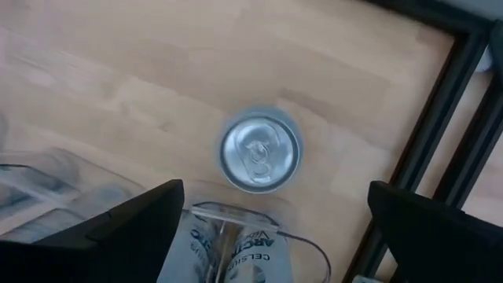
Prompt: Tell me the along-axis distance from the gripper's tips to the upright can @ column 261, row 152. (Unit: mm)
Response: Approx. 61 millimeters.

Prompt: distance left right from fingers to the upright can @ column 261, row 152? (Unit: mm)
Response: Left by 6 millimeters.

